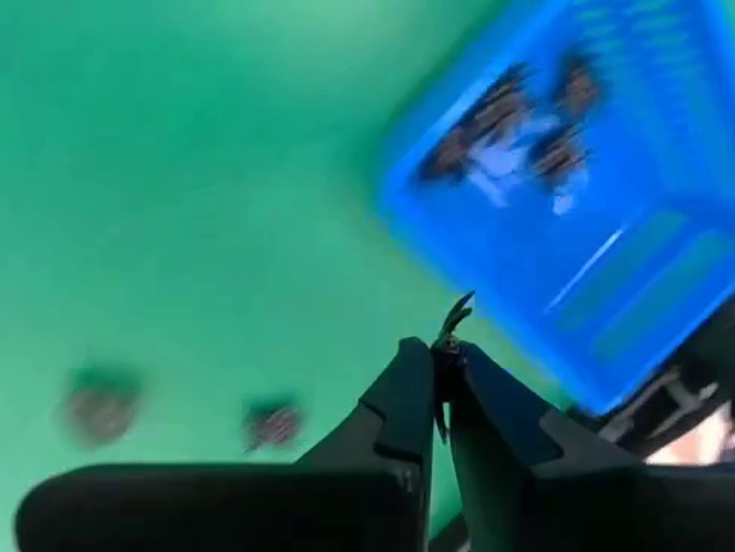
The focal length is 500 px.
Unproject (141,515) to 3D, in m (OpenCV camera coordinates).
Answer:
(-0.016, 0.017, 0.036)

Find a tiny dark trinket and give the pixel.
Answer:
(452,321)

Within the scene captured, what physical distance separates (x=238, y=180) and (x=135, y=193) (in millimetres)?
31

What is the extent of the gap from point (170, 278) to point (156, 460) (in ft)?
0.256

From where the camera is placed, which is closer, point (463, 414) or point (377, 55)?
point (463, 414)

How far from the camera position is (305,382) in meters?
0.200

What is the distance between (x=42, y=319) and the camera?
0.167 meters

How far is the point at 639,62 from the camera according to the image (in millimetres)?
169

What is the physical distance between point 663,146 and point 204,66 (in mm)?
170

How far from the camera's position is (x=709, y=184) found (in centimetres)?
18.8

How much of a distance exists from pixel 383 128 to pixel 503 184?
5.1 centimetres

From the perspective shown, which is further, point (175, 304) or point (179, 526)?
point (175, 304)

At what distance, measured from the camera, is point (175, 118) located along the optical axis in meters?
0.153

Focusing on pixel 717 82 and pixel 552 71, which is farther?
pixel 552 71

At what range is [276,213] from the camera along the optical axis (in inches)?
6.76

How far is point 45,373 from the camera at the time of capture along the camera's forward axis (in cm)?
17.4

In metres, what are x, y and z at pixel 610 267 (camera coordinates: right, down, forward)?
(0.106, -0.004, 0.210)

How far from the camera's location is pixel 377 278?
0.625 ft
